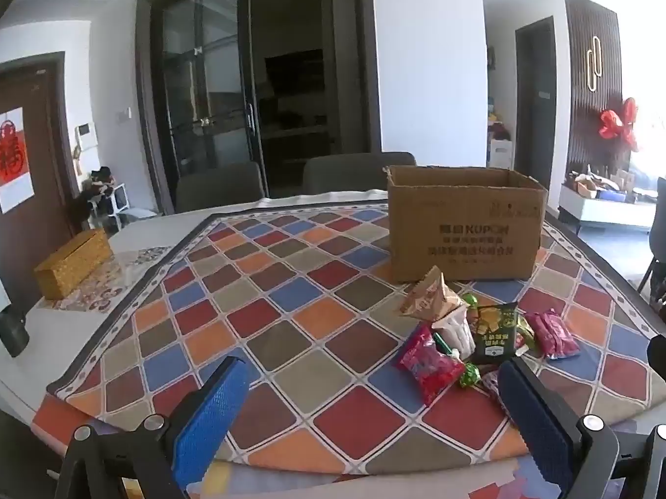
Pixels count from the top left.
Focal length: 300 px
Scanning this image right to left, as in Arabic, would you reach the red snack packet at (x=435, y=370) before or after the centre? Return JSON.
=> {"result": "before"}
Which one would leave less free room on a small plate if set down on it, the cardboard box at (x=470, y=222) or the pale snack packet at (x=429, y=302)? Return JSON.
=> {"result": "the cardboard box"}
